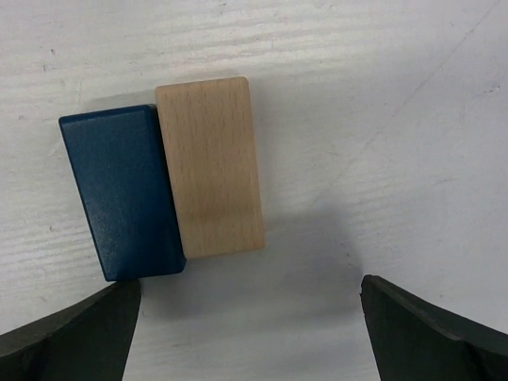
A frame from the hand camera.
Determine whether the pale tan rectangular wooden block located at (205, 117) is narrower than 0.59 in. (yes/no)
No

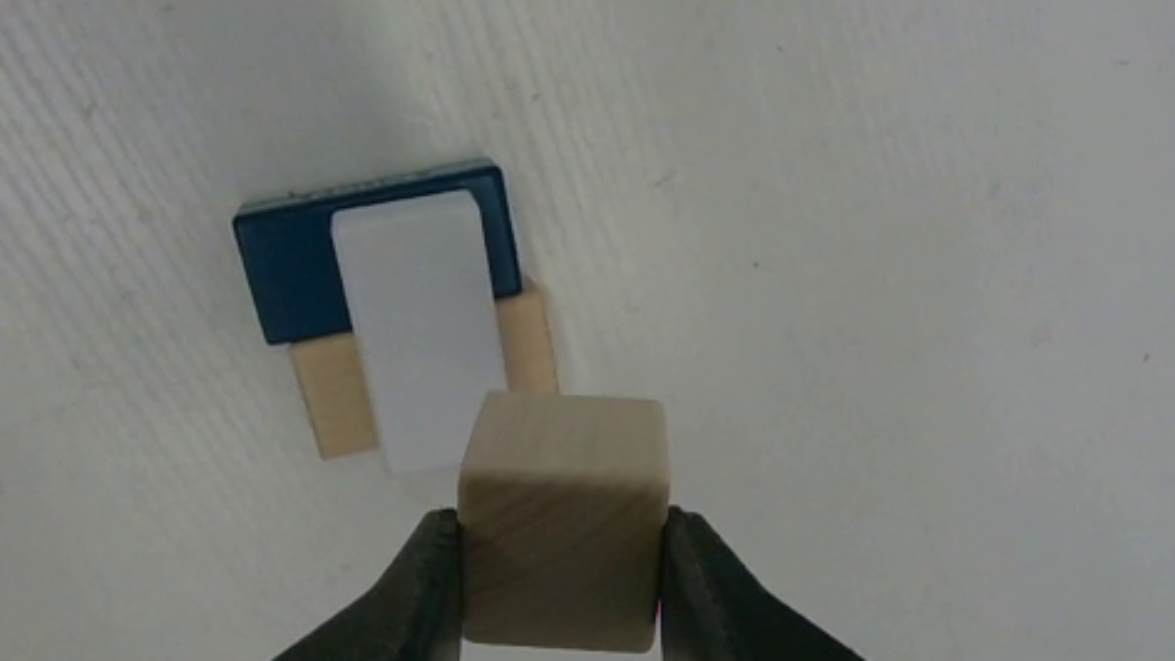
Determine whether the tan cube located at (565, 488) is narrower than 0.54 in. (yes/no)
No

